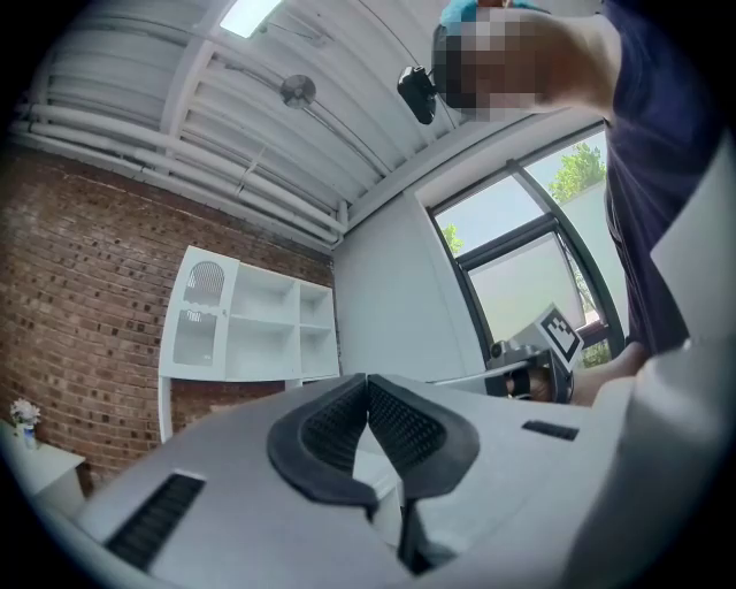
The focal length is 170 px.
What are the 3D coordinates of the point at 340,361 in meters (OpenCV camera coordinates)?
(-0.247, 0.664, 1.586)

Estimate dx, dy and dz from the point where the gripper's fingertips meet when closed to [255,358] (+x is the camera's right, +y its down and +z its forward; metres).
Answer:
(-0.722, 0.371, 0.859)

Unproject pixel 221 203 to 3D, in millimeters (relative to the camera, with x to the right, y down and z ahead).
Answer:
(-1212, -749, 1100)

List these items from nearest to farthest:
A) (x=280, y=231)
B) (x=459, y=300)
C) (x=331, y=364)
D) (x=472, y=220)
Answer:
(x=459, y=300), (x=331, y=364), (x=472, y=220), (x=280, y=231)

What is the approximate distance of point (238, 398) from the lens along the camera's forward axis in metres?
0.836

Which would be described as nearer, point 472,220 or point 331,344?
point 331,344

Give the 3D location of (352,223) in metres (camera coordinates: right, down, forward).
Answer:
(-0.157, -0.756, 1.821)

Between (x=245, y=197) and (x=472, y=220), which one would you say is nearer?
(x=245, y=197)

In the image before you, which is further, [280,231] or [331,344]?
[280,231]

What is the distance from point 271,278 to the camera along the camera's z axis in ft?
3.577

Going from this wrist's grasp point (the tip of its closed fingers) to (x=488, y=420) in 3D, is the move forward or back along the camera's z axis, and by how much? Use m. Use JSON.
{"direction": "back", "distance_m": 0.061}

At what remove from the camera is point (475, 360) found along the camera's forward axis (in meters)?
0.899

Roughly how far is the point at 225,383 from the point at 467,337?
59.61 inches

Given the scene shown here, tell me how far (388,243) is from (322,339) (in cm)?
101.2

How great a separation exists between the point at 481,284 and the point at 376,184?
1.409m

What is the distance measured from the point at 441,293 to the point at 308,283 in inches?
37.30

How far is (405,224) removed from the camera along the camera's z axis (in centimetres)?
147.0

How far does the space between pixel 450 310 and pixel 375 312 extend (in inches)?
24.24

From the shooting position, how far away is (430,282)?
1.205 meters

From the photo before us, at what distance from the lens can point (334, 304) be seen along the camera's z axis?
6.018 feet

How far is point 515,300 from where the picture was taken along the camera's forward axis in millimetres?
1072

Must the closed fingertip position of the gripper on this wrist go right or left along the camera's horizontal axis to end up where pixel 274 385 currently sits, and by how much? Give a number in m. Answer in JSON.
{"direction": "left", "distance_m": 0.654}

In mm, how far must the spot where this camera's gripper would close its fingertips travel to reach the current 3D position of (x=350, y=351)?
1520

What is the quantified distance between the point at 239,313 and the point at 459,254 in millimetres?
1742

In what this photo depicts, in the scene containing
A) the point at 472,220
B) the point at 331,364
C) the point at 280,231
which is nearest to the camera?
the point at 331,364

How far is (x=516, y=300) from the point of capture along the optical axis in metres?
1.066

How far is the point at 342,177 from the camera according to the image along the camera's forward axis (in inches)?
60.01
